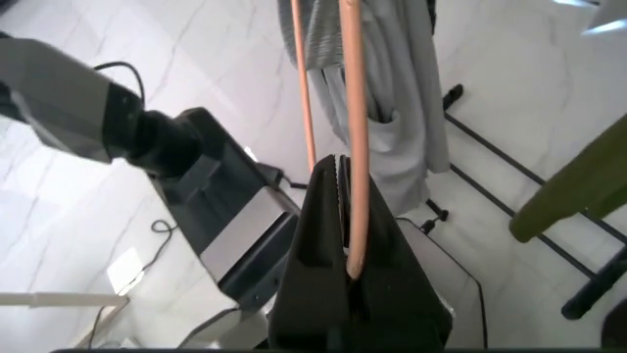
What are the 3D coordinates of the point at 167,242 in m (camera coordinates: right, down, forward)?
(-0.657, 0.303, 1.424)

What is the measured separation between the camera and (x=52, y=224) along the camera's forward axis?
1.75 metres

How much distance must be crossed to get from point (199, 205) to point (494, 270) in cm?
96.0

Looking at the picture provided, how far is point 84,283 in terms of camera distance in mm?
1526

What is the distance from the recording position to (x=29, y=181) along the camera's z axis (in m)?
1.94

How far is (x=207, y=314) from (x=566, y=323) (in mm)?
1219

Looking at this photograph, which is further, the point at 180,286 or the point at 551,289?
the point at 180,286

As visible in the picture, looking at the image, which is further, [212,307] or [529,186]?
[212,307]

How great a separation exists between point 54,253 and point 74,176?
43.7 centimetres

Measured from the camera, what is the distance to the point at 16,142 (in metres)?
2.14

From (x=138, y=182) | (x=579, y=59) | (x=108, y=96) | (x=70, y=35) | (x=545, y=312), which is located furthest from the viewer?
(x=70, y=35)

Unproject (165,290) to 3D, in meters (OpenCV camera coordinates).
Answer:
(-0.634, 0.497, 1.351)

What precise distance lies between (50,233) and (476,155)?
2178 millimetres

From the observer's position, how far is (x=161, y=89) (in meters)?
1.74

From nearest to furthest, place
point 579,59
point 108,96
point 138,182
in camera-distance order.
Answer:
point 108,96 → point 579,59 → point 138,182

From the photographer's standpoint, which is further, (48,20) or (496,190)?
(48,20)

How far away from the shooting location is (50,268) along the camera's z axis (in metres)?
1.65

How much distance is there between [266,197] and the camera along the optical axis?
430 mm

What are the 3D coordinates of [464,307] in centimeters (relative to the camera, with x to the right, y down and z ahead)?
(37.8, 32.3, 76.7)

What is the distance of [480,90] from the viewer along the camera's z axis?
3.962ft

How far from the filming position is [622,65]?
1075mm

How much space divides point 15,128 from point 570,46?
10.636ft

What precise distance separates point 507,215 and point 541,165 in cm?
21.1
